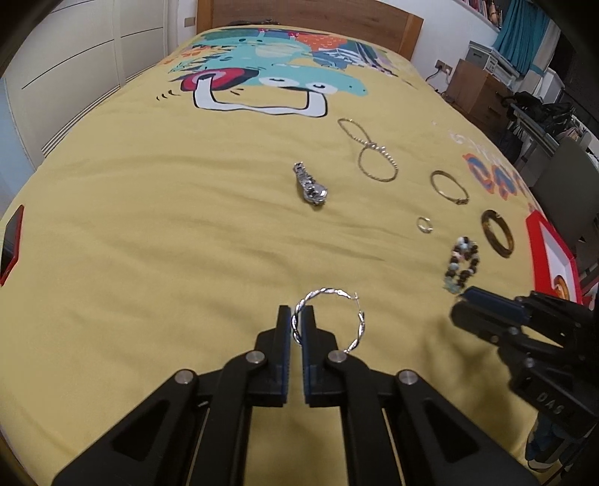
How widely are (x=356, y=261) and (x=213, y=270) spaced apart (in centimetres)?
11.6

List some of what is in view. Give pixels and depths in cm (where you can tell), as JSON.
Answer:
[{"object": "red tray", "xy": [550, 254]}, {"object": "twisted silver hoop", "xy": [330, 320]}, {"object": "thin gold bangle", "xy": [447, 187]}, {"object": "beaded bracelet", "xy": [462, 266]}, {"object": "small stone ring", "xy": [424, 225]}, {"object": "folded silver watch", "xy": [310, 185], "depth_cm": 22.2}]

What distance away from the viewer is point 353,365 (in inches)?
2.85

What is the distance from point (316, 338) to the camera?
90 millimetres

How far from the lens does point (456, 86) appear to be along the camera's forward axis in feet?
3.816

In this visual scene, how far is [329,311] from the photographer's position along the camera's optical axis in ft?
0.544

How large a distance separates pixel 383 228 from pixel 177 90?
0.504m

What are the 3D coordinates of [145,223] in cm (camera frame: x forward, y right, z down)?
(18.2, -14.2, -2.7)

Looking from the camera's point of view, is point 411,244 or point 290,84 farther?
point 290,84

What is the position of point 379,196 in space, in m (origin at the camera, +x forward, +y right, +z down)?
(0.233, 0.089, -0.060)

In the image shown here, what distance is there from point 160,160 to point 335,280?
0.799 feet

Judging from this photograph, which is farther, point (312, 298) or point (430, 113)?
point (430, 113)

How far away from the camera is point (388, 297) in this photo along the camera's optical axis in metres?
0.176

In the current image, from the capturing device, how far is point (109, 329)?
0.426 feet

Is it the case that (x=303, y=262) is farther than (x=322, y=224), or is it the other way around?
(x=322, y=224)

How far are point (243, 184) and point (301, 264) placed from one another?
3.99 inches

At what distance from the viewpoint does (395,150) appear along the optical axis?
0.961 feet

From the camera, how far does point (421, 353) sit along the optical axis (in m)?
0.153
